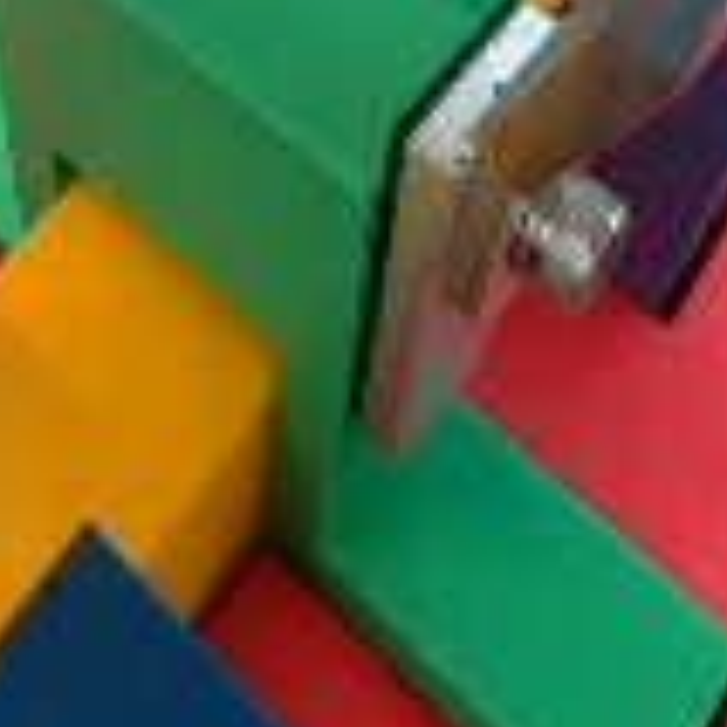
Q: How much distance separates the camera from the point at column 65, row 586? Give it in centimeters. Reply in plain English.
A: From the viewpoint of this photo, the point at column 65, row 586 is 10.5 cm away.
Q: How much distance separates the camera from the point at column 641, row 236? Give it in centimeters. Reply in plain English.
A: From the viewpoint of this photo, the point at column 641, row 236 is 18.2 cm away.
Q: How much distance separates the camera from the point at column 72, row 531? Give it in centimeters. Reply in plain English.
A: From the viewpoint of this photo, the point at column 72, row 531 is 11.8 cm away.
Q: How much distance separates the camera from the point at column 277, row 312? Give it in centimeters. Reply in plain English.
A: From the viewpoint of this photo, the point at column 277, row 312 is 12.8 cm away.
